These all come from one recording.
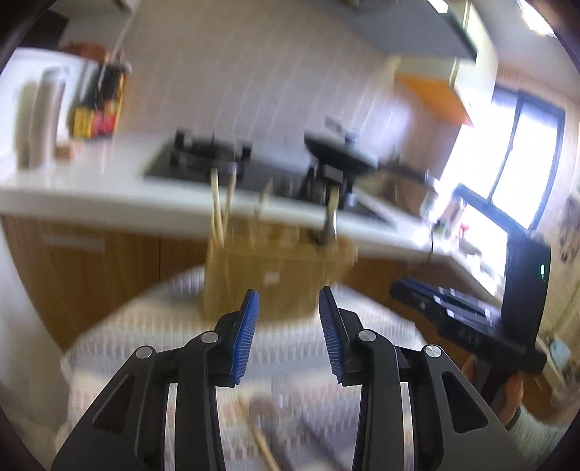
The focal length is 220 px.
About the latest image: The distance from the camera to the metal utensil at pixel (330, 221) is 12.8 inches.
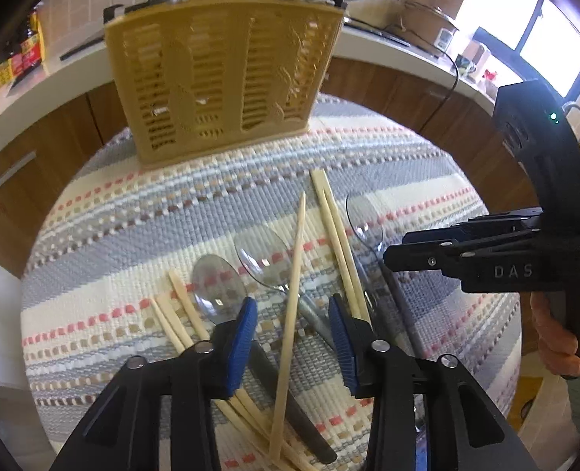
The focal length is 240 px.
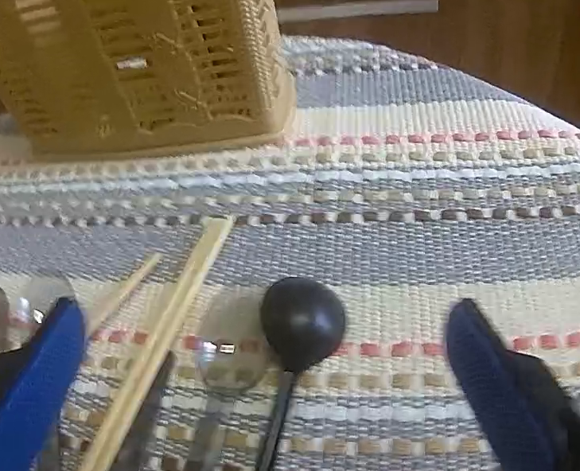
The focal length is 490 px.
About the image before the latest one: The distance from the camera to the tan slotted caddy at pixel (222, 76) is 5.6 inches.
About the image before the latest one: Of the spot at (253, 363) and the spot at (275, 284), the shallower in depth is the spot at (253, 363).
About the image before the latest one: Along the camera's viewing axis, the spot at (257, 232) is 6.9 inches out.
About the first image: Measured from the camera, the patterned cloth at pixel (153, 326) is 9.4 inches away.
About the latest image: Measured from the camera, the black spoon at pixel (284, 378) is 7.7 inches away.
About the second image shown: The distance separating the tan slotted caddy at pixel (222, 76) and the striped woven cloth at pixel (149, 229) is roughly 5.1 inches.
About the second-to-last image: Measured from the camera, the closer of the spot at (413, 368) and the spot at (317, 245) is the spot at (413, 368).
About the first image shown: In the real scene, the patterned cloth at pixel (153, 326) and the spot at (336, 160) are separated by 25.1 inches, point to point.
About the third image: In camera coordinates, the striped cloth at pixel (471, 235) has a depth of 8.8 inches.
